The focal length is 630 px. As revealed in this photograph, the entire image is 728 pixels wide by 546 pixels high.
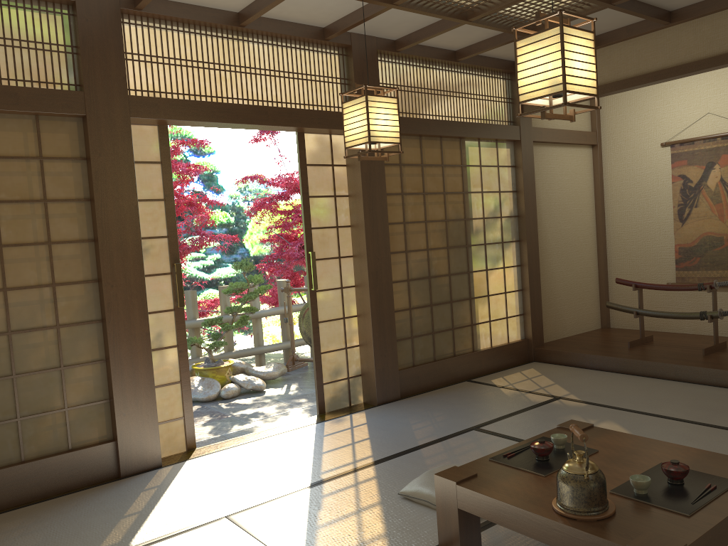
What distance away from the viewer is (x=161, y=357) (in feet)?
14.0

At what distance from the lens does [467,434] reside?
4.26 metres

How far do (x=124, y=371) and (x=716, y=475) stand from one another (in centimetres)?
321

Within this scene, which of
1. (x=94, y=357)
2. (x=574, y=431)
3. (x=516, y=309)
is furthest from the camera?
(x=516, y=309)

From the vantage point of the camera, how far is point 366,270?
5.09 m

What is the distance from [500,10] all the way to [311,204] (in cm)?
201

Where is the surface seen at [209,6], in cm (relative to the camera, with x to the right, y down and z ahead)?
(-104, -179, 423)

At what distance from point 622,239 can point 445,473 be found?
5198mm

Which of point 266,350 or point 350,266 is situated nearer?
point 350,266

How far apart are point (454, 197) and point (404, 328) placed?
1.32 metres

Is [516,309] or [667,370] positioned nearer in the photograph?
[667,370]

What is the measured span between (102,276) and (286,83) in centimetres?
197

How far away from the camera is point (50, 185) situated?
12.3 ft

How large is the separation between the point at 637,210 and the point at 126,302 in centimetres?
542

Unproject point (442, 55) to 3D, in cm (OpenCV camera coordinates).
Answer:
(70, -193, 560)

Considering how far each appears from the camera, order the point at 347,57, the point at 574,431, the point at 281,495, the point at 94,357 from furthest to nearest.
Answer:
the point at 347,57 > the point at 94,357 > the point at 281,495 > the point at 574,431

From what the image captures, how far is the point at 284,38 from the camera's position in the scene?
185 inches

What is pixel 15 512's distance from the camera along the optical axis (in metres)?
3.47

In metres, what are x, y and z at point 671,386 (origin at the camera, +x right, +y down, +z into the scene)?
(2.48, 0.91, 5.08)

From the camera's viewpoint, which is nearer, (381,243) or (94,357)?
(94,357)

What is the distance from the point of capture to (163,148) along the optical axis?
425cm

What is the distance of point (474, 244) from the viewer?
19.6 ft

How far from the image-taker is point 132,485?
3744 mm
